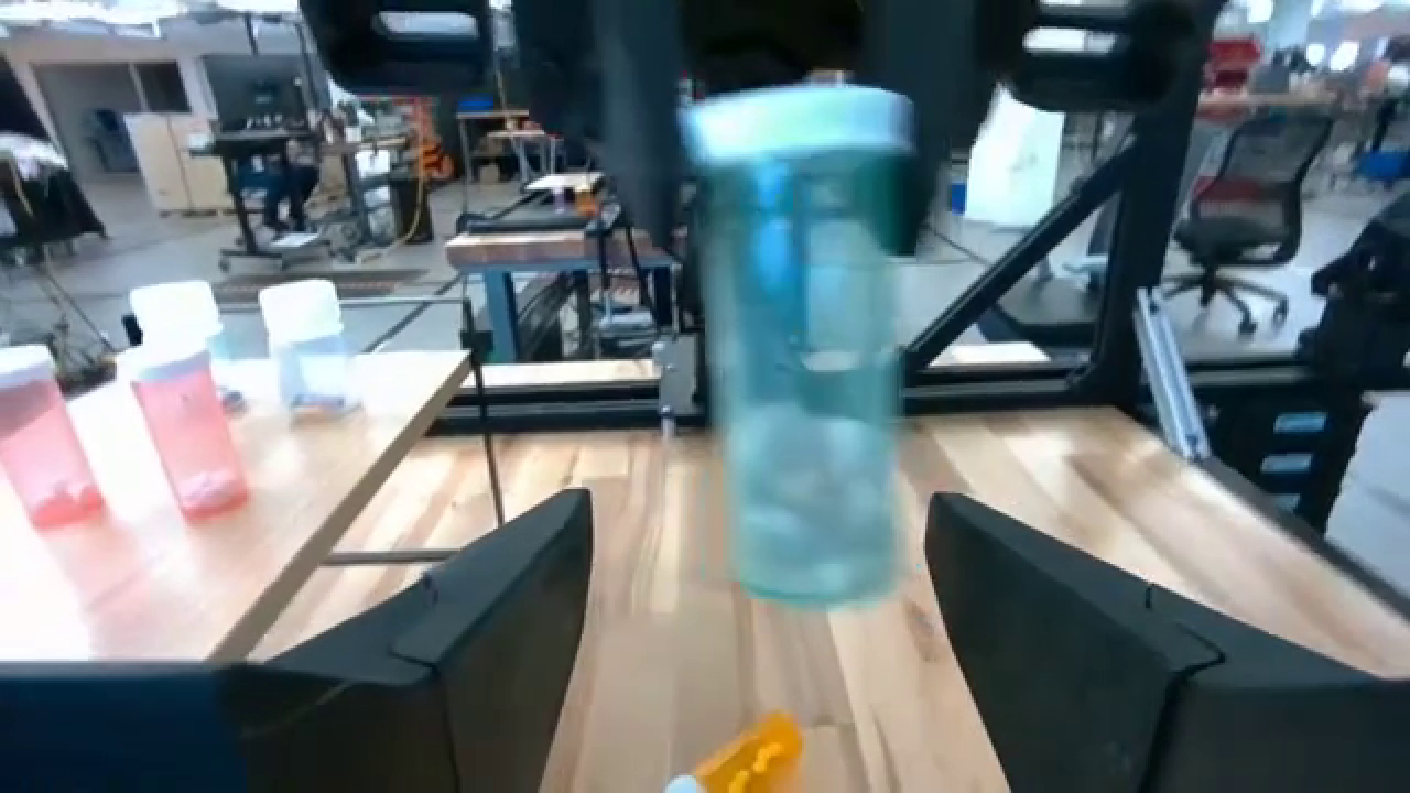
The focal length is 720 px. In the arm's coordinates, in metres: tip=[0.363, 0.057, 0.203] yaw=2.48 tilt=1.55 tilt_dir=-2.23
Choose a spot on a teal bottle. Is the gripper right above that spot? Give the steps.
Teal bottle: at (809, 351)
Going straight down, the gripper lands at: (775, 526)
Error right in the image ≈ 0.005 m
Error up in the image ≈ -0.006 m (as if seen from straight overhead; perspective puts the point's pixel above the landing spot)
Image right, in the arm's axes = (cos(yaw), sin(yaw)) = (cos(2.48), sin(2.48)) = (-0.789, 0.614)
Image up, in the arm's axes = (-sin(yaw), cos(yaw)) = (-0.614, -0.789)
Move = error right * image right + error up * image up = 0.005 * (-0.789, 0.614) + (-0.006) * (-0.614, -0.789) = (0.000, 0.008) m
Target = tip + move = (0.363, 0.057) + (0.000, 0.008) = (0.363, 0.065) m
Length of the move = sqrt(0.000^2 + 0.008^2) = 0.008 m
Lined up (within 0.02 m)? 0.008 < 0.02, so yes
